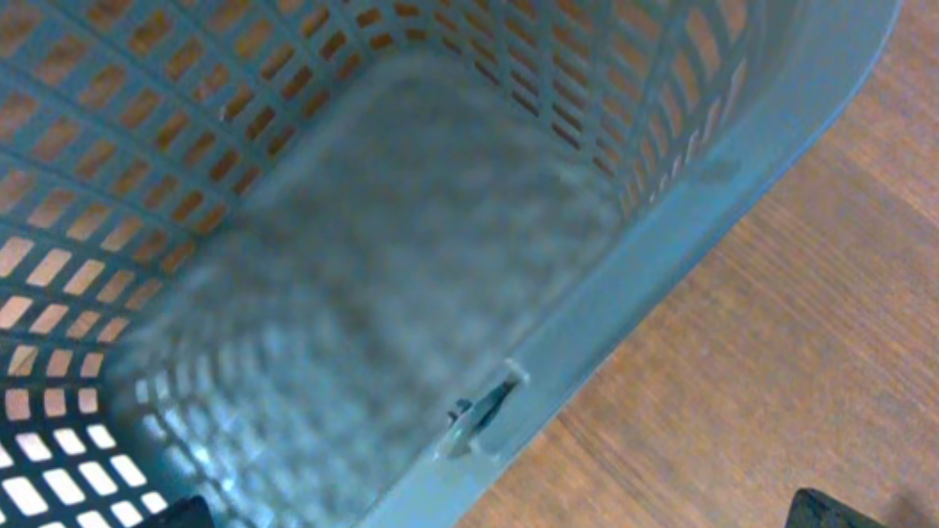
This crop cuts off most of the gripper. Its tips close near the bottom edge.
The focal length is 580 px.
Sideways distance, fingertips to the grey basket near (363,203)? Use a full sentence.
Answer: For the fingers to line up with the grey basket, the hand should shift 10.1 cm left.
how far till the fingertips are even with the grey basket
Use a full sentence.
Answer: Only counting the approach direction, the grey basket is forward of the fingertip plane by 33.4 cm.
